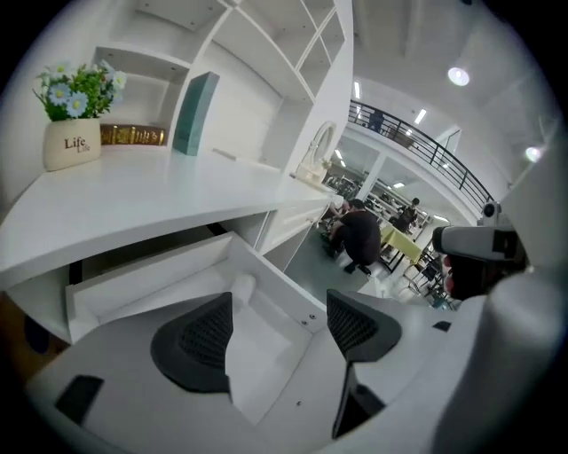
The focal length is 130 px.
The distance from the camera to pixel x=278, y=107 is 759 mm.
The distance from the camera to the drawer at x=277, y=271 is 270 mm.
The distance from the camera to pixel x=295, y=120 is 747 mm.
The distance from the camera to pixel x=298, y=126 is 750 mm.
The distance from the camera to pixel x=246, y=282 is 259 mm.
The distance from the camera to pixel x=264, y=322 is 238 mm.
